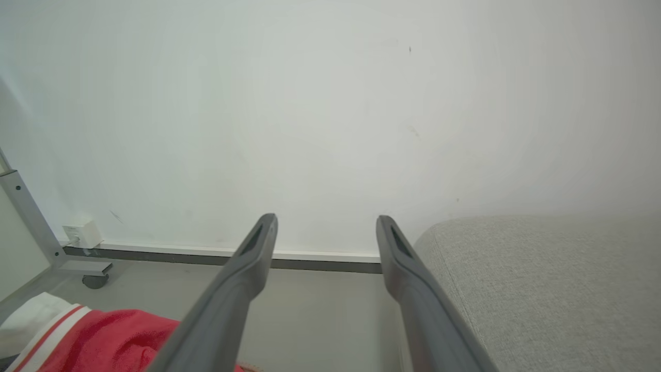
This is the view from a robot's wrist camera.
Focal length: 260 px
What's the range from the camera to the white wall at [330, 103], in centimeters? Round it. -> 56 centimeters
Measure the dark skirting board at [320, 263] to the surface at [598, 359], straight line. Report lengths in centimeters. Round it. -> 63 centimeters
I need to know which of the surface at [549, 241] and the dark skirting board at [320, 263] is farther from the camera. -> the dark skirting board at [320, 263]
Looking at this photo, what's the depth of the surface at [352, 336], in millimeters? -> 596 millimeters
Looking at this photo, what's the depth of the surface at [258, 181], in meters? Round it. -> 0.67 meters
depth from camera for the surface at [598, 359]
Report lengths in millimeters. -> 184 millimeters
